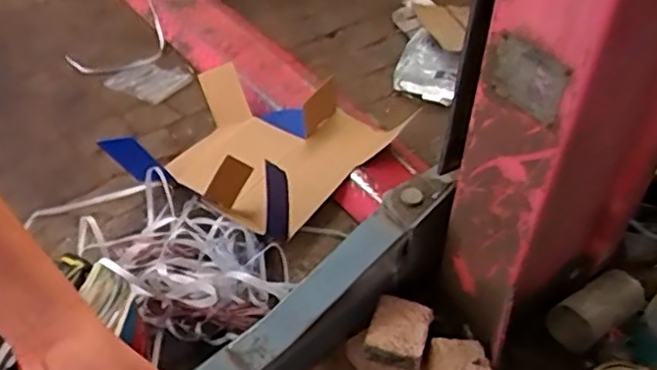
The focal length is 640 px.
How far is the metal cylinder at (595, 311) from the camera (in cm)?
123.4
